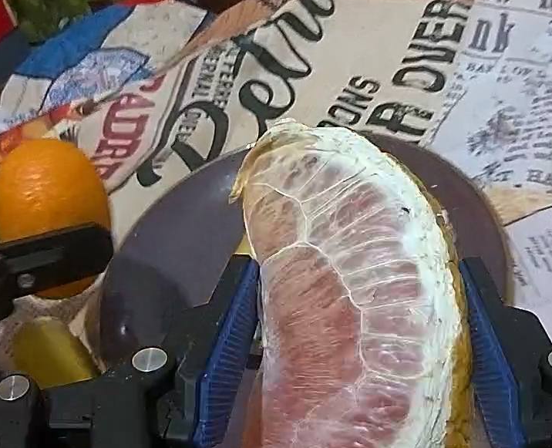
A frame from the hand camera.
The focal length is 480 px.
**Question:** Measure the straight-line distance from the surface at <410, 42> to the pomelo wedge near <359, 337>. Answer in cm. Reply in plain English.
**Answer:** Best guess: 33.1 cm.

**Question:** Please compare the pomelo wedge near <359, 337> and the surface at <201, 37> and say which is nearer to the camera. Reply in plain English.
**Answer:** The pomelo wedge near <359, 337> is the nearer one.

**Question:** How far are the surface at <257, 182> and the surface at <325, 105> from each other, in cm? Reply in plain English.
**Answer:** About 21.4 cm.

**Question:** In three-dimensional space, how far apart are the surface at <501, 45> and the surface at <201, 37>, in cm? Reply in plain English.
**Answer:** That's roughly 40.3 cm.

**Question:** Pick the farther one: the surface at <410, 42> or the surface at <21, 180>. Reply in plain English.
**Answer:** The surface at <410, 42> is farther.

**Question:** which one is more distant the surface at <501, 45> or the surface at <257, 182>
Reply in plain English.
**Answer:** The surface at <501, 45> is further.

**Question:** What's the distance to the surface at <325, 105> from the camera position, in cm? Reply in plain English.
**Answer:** I'd estimate 33.0 cm.

